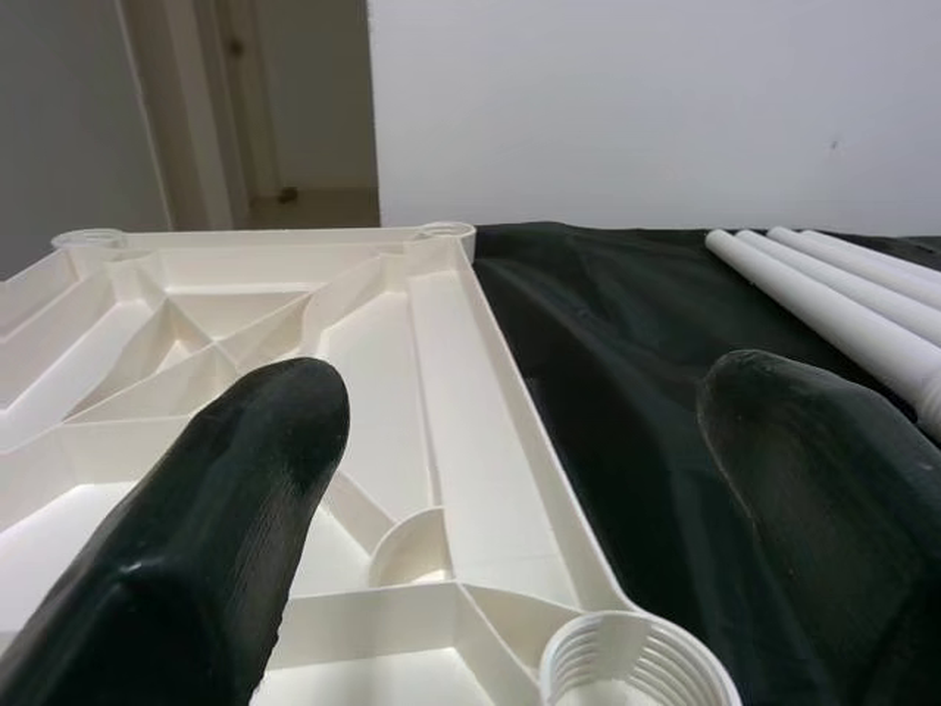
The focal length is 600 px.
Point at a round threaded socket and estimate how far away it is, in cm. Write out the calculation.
Position in the image: (632, 664)
Opposite edges: (541, 658), (715, 658)
Apparent size = 715 - 541 = 174 px
Real size ≈ 5.3 cm
Depth = focal length × real size / apparent size = 600 × 5.3 / 174 = 18.3 cm
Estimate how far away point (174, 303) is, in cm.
44.7
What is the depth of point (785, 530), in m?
0.079
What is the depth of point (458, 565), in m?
0.224
